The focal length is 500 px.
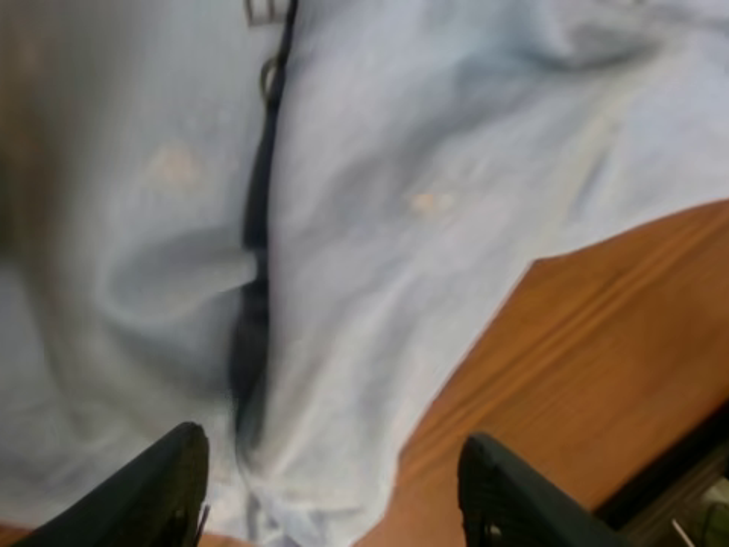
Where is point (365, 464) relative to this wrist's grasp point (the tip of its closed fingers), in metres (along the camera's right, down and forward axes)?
(0.006, 0.031, 0.072)

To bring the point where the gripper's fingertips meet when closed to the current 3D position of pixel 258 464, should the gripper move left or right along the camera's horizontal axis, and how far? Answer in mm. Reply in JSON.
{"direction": "left", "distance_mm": 26}

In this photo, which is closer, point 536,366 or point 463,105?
point 463,105

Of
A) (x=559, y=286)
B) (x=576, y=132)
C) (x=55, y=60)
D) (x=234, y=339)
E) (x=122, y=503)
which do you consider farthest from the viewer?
(x=559, y=286)

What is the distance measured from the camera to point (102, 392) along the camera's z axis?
0.131 meters

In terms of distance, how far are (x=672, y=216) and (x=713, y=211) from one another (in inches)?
1.52

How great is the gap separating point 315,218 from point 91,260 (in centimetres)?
5.8

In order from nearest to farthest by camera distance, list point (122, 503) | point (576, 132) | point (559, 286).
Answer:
point (122, 503), point (576, 132), point (559, 286)

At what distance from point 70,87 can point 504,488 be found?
4.41 inches

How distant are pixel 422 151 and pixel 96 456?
0.131 meters

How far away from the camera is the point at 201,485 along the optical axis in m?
0.092

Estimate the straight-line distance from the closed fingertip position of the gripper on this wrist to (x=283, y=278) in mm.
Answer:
55

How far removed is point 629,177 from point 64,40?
20.2cm

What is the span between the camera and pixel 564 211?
0.626 feet

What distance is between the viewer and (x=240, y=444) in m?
0.156

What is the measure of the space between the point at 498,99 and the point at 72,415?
0.156m

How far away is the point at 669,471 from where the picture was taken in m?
0.376

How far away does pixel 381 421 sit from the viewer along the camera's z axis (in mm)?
163

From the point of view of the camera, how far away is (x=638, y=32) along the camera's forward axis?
18.2 cm

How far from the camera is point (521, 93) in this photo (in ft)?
0.528

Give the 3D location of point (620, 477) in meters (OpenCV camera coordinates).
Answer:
(0.179, 0.144, 0.354)

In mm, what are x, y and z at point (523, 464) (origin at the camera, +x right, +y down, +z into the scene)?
(25, 30, 79)

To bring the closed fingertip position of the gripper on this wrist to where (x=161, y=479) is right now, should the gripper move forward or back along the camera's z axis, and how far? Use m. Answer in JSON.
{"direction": "back", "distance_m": 0.025}

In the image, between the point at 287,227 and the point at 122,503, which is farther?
the point at 287,227

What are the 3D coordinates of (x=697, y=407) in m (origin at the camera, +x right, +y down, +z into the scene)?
(0.247, 0.100, 0.377)

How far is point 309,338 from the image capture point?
14.3cm

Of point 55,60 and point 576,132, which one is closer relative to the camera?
point 55,60
